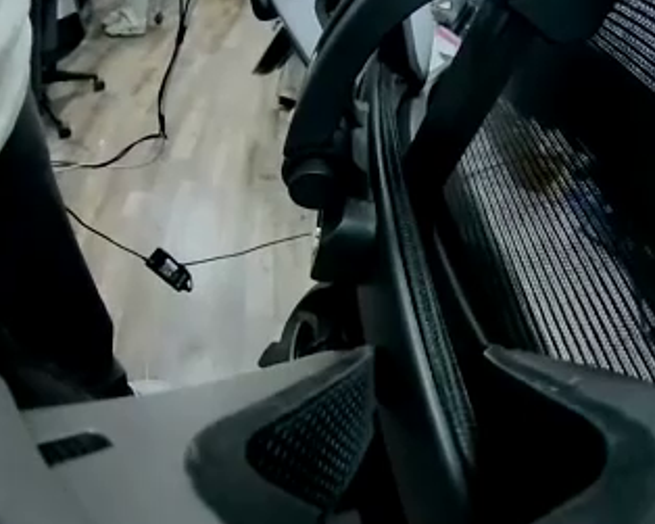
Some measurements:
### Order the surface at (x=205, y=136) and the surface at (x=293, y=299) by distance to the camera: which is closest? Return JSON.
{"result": "surface at (x=293, y=299)"}

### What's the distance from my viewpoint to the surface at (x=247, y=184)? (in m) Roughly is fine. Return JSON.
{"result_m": 1.4}

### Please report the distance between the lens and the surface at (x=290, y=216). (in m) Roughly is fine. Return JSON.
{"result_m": 1.4}

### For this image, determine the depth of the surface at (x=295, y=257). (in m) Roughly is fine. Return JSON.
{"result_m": 1.3}

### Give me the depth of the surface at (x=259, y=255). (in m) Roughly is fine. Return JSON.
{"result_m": 1.3}

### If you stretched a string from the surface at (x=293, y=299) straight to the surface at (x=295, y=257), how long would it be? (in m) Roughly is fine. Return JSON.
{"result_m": 0.2}

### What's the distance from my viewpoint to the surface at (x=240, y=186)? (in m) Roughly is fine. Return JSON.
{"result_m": 1.4}

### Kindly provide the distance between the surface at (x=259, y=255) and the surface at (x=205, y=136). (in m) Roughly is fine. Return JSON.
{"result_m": 0.7}

